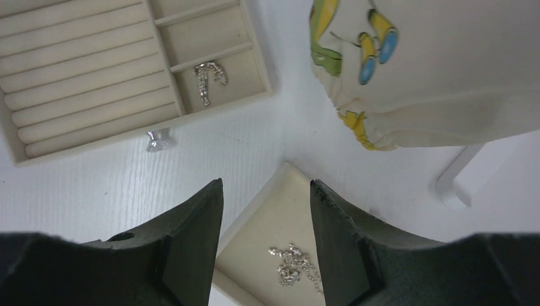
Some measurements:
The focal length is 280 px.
> Which way to the jewelry near (297, 264) from the tool tip, left or right?
right
> Which direction, left or right, aligns the end effector with the cream cloth near (426, 65)?
right
> How far past the fingertips, in the pointing direction, is the jewelry near (297, 264)? Answer in cm. Digits only.
0.8
